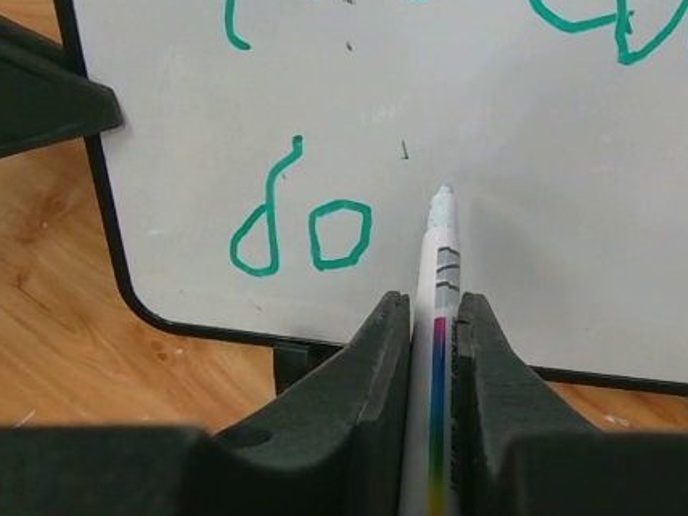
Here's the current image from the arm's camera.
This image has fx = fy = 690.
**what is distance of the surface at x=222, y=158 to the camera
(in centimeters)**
23.8

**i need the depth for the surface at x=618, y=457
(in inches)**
1.3

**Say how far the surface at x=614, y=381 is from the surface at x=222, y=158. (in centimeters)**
15.7

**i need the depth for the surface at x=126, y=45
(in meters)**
0.225

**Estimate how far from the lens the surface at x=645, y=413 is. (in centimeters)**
25.6

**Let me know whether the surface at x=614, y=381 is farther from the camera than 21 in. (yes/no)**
no

